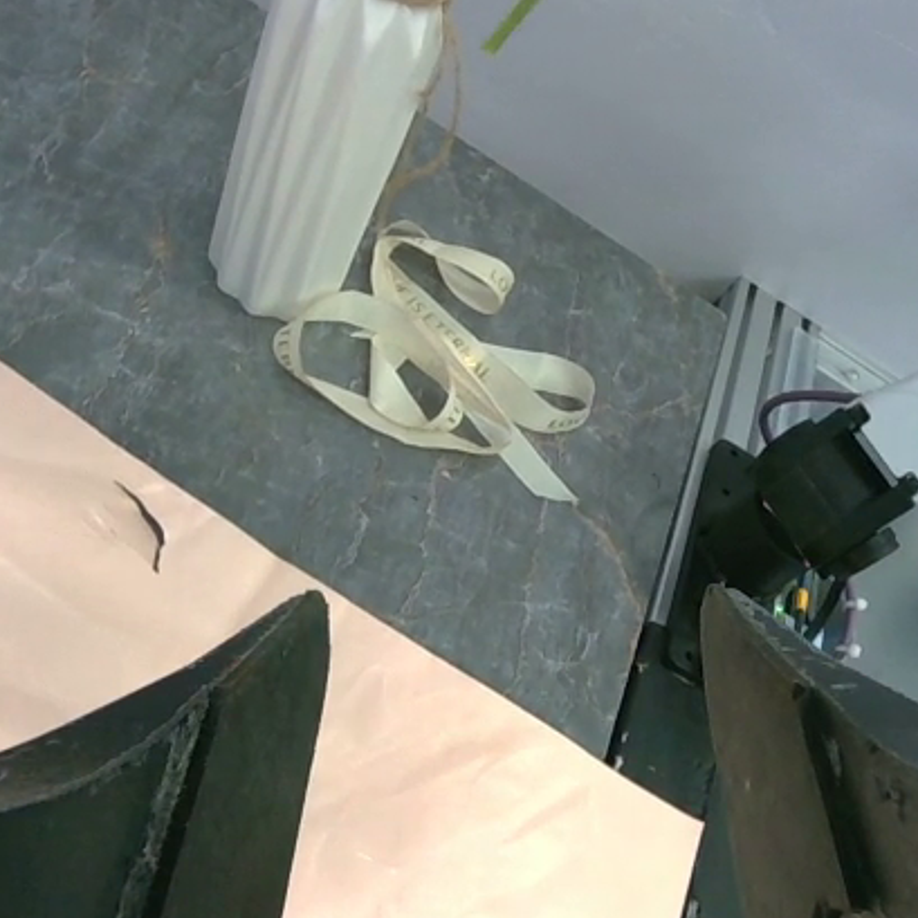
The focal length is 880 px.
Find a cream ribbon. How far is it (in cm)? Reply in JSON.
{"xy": [494, 384], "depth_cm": 58.4}
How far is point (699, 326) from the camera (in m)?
0.728
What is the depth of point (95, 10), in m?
0.601
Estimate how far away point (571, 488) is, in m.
0.576
